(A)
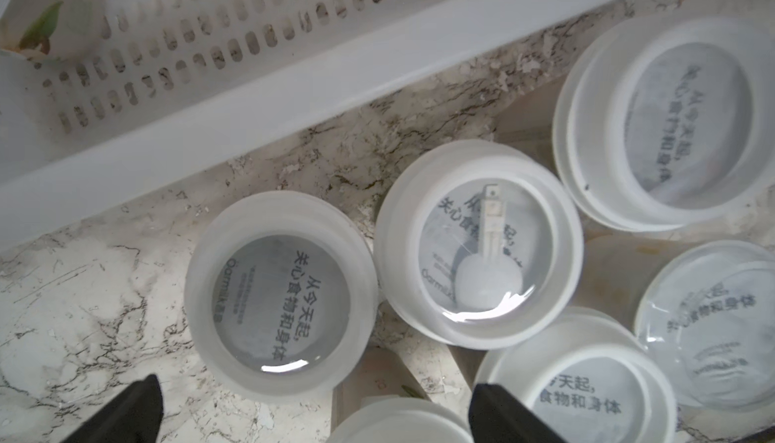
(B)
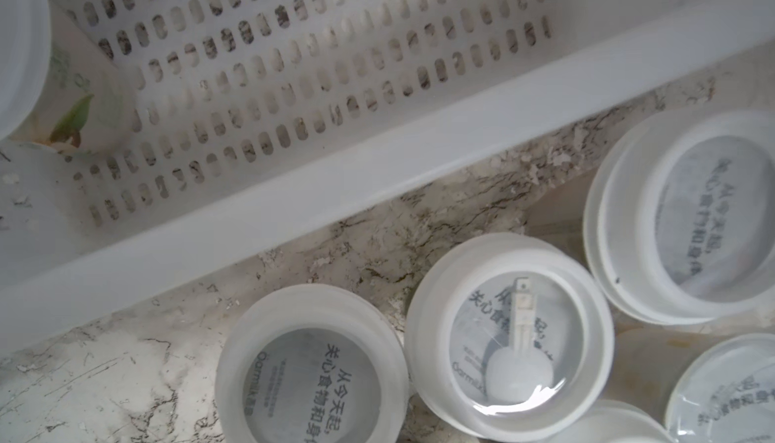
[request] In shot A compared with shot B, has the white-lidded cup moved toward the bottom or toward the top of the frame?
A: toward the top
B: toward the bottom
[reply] A
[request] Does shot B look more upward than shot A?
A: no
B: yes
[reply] B
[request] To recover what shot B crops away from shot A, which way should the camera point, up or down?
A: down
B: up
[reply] A
